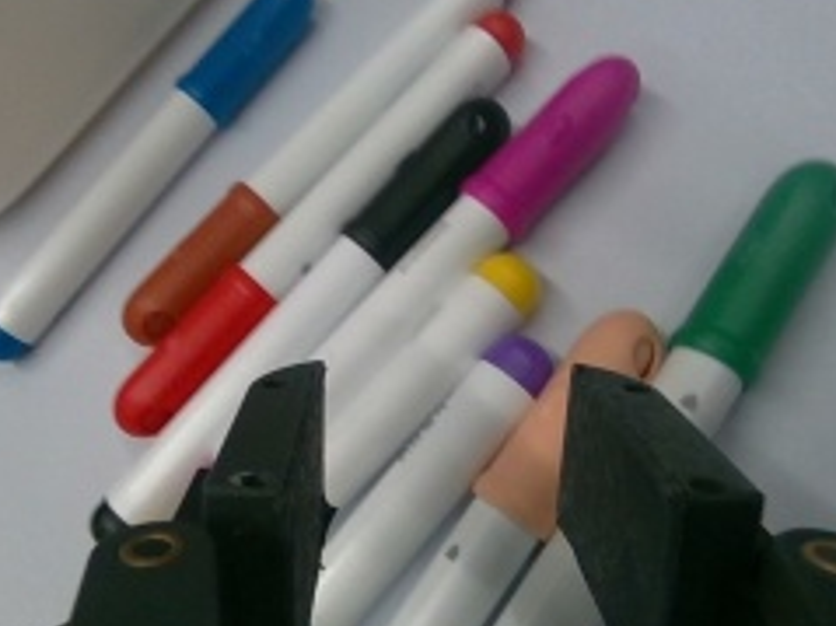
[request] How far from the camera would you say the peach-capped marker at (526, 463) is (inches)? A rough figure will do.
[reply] It's 6 in away.
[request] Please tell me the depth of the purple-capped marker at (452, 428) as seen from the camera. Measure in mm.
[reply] 154 mm or so.
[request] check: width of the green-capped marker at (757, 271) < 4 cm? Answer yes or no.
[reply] Yes.
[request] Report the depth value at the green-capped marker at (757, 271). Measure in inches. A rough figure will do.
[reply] 6 in, roughly.
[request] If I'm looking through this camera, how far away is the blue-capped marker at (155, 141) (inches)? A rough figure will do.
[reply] Around 8 in.
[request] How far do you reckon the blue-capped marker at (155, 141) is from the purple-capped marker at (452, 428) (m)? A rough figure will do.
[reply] About 0.12 m, straight-line.
